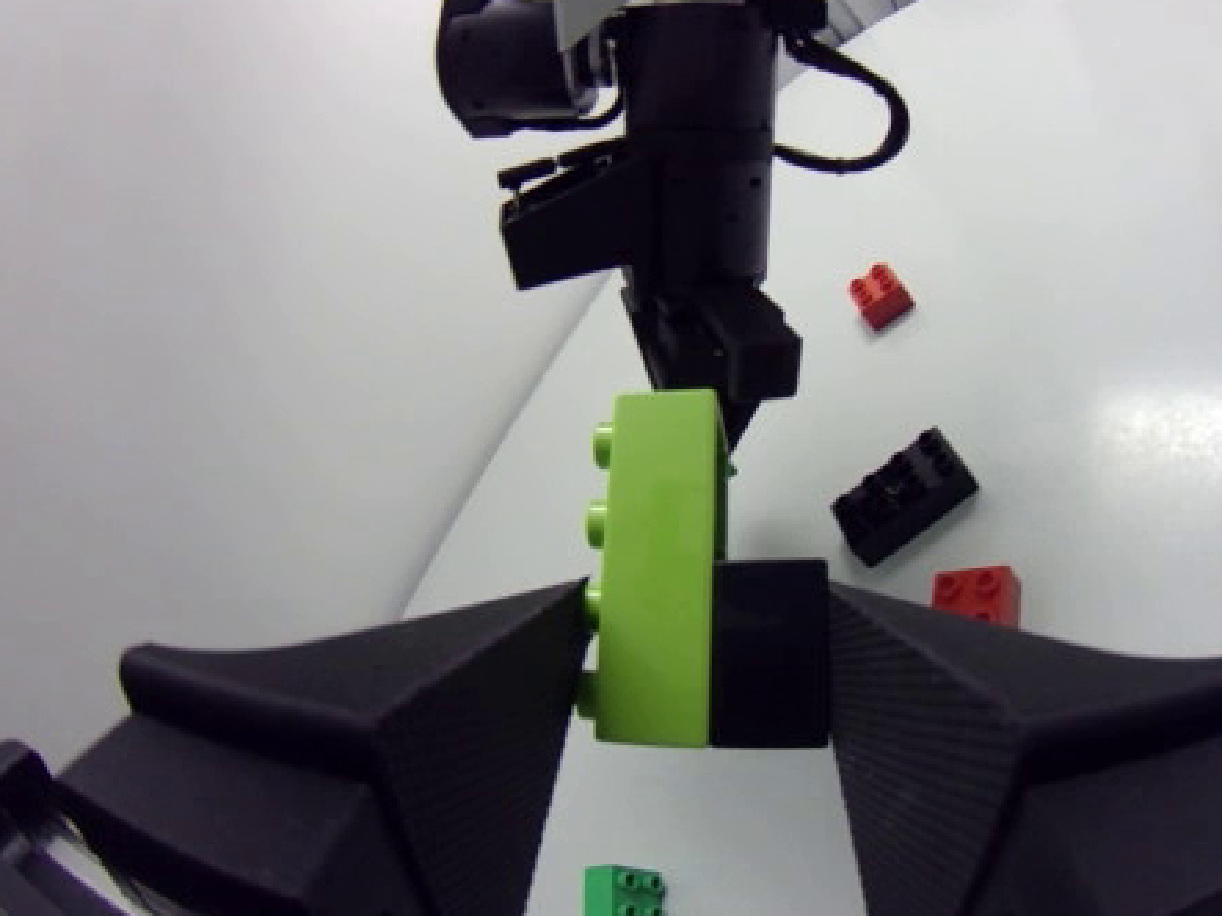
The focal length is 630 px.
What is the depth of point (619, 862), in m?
0.26
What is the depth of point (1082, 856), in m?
0.03
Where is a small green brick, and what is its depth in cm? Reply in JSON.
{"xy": [622, 889], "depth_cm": 21.9}
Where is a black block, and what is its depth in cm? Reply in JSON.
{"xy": [922, 481], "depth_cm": 25.7}
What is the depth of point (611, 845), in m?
0.27
